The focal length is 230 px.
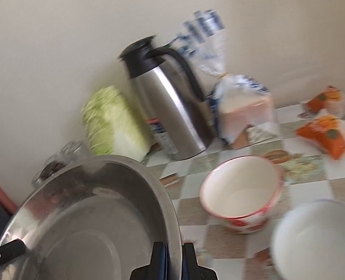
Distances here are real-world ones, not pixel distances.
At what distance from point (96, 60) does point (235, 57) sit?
364 mm

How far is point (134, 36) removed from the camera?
528 mm

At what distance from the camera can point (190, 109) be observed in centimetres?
48.1

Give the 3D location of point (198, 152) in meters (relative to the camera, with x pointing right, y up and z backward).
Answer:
(0.059, -0.027, -0.509)

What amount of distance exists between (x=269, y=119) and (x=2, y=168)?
1.404 m

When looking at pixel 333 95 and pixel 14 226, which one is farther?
pixel 333 95

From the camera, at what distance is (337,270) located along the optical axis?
0.562 ft

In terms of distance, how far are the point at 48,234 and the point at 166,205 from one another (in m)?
0.164

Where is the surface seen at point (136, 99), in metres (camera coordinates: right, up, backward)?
(-0.079, 0.090, -0.495)

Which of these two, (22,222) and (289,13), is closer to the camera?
(22,222)

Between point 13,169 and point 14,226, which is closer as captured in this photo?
point 14,226

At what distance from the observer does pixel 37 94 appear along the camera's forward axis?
0.713 metres

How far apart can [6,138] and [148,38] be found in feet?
3.020

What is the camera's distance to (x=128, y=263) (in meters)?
0.147

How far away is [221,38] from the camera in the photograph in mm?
375

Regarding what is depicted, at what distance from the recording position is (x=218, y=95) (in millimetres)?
420

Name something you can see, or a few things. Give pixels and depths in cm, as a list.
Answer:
- plain white bowl (321,250): 19.9 cm

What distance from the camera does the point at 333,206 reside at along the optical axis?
20.5 cm
